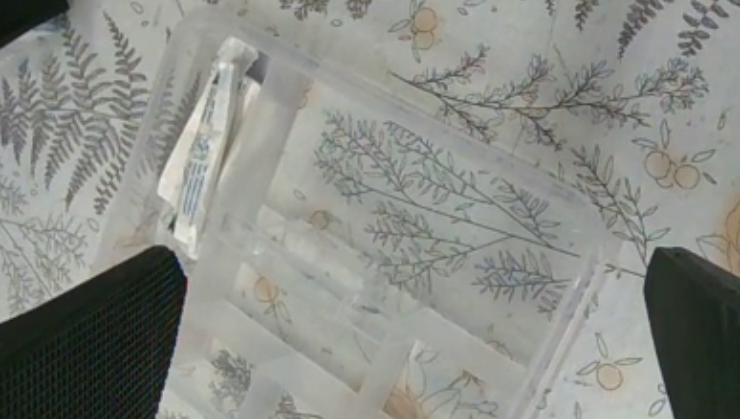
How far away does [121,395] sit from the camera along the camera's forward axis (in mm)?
125

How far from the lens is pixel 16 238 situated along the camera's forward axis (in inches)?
17.74

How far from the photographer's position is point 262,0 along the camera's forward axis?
0.359 meters

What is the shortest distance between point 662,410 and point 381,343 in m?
0.112

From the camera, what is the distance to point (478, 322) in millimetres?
317

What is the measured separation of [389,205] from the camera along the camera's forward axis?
0.334 m

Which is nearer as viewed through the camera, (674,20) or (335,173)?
(674,20)

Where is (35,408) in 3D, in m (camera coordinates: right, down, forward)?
(-0.038, 0.023, 0.099)

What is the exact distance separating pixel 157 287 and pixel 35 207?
1.087 ft

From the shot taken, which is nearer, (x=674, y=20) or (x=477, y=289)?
(x=674, y=20)

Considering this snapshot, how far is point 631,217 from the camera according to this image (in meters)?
0.285

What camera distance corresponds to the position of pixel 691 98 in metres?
0.272

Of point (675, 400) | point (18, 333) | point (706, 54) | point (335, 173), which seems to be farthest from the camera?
point (335, 173)

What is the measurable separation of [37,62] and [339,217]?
0.653 ft

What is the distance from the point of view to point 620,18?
0.282 metres

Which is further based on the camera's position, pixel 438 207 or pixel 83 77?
pixel 83 77

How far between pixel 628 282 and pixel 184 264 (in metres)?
0.203

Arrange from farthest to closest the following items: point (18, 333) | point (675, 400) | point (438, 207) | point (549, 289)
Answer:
point (438, 207) > point (549, 289) > point (675, 400) > point (18, 333)

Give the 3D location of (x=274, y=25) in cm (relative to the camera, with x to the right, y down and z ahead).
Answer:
(-4.1, -8.0, 35.7)

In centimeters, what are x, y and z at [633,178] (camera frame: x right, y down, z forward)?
(9.2, -1.1, 28.4)

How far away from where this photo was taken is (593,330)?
294 mm

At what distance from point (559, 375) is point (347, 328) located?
9.1 cm

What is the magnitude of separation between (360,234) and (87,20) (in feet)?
0.613
